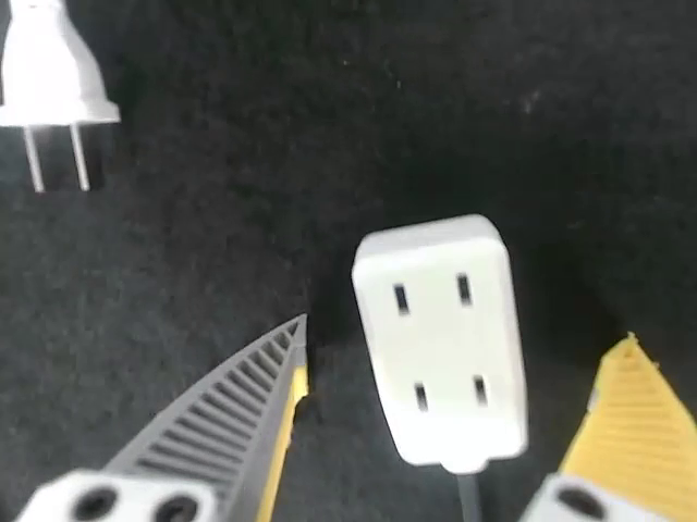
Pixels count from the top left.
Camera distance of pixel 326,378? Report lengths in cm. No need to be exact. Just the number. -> 13
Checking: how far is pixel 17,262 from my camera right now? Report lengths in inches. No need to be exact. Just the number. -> 5
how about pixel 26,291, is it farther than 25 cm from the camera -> no
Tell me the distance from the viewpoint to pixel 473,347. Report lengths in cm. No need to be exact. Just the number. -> 10
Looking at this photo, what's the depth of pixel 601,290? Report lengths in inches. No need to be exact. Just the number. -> 4
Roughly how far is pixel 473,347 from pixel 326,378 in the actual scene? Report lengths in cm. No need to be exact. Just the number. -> 5
